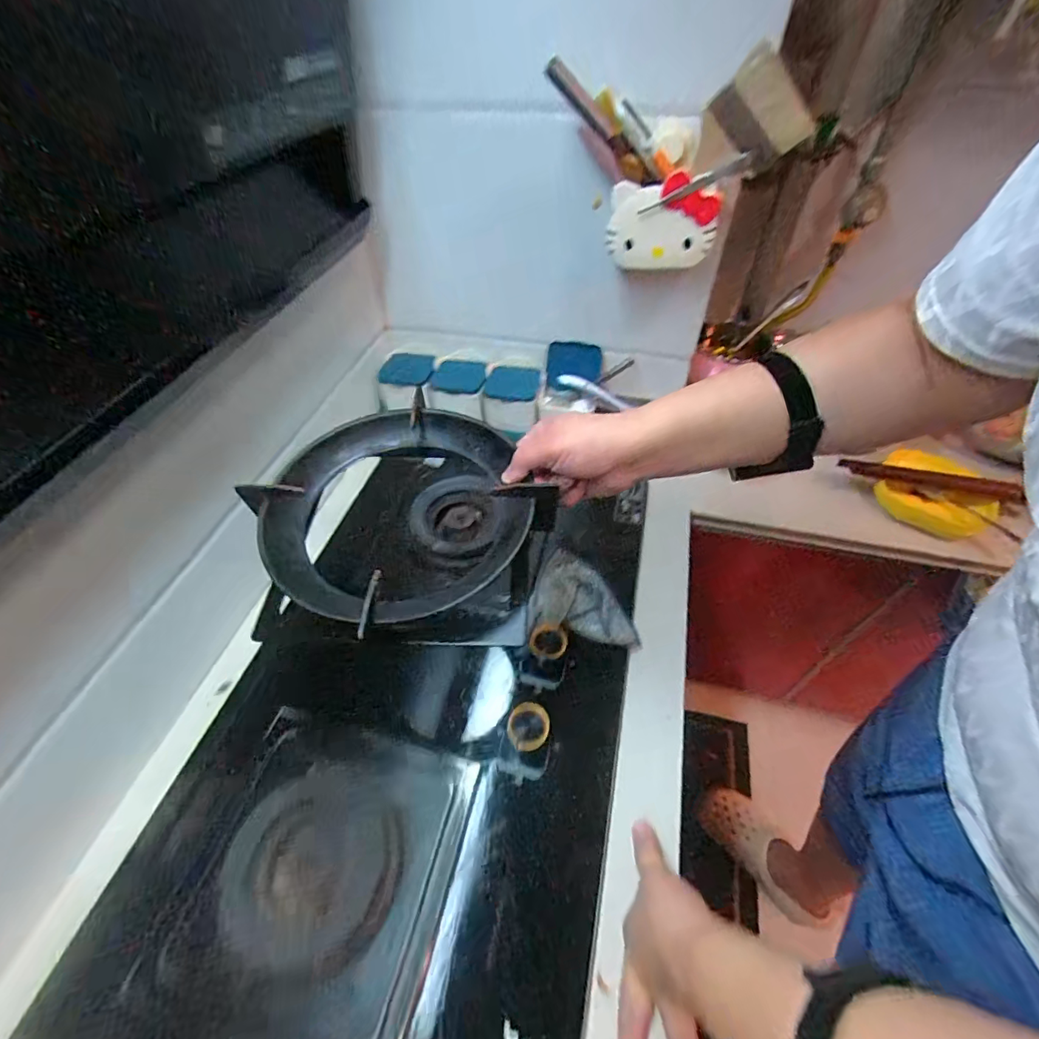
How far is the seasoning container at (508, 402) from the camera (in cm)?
85.5
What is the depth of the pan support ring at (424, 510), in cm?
45.2
